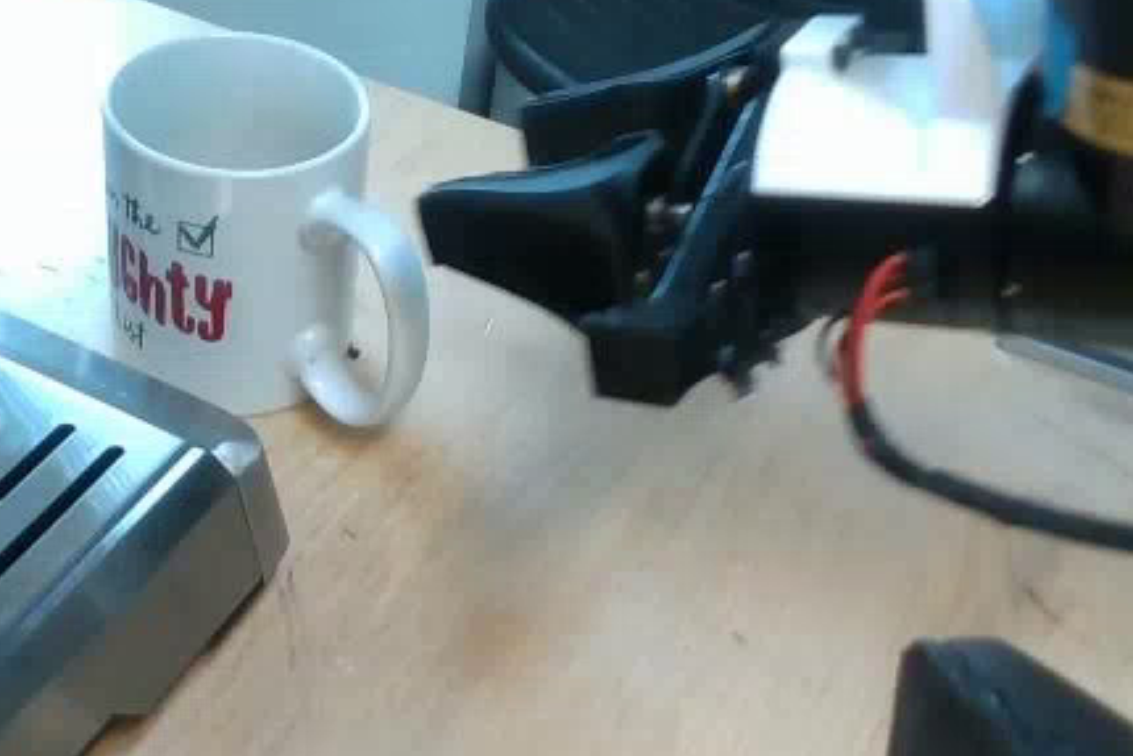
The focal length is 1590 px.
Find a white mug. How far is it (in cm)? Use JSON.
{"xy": [235, 133], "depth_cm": 52.0}
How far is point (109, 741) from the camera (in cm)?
41.7
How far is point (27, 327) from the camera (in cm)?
45.9
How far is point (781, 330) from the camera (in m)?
0.376
